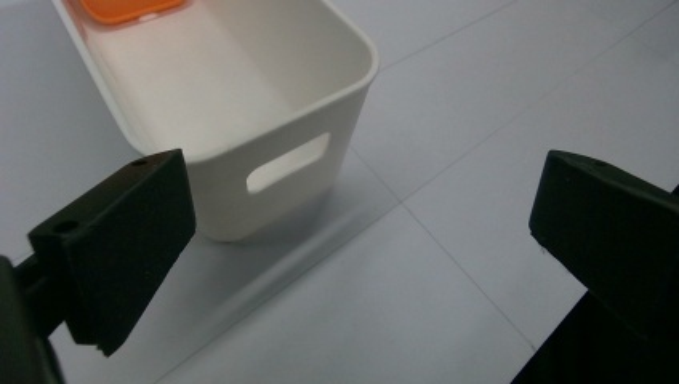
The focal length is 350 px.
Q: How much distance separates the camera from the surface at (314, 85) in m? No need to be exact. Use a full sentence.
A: Relative to the camera, the surface at (314, 85) sits at a depth of 0.19 m.
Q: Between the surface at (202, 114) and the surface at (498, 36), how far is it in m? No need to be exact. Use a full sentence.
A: The vector from the surface at (498, 36) to the surface at (202, 114) has a length of 0.26 m.
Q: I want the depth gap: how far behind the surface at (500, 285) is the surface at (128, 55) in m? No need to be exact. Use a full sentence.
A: The surface at (128, 55) is more remote from the camera than the surface at (500, 285) by 0.05 m.
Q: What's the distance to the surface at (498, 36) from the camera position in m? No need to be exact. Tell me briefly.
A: The scene depth at the surface at (498, 36) is 0.30 m.
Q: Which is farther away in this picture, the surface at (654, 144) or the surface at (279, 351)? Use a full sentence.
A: Of the surface at (654, 144) and the surface at (279, 351), the one sitting further away is the surface at (654, 144).
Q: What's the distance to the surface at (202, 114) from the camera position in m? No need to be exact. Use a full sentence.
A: From the lens, the surface at (202, 114) is about 0.23 m away.
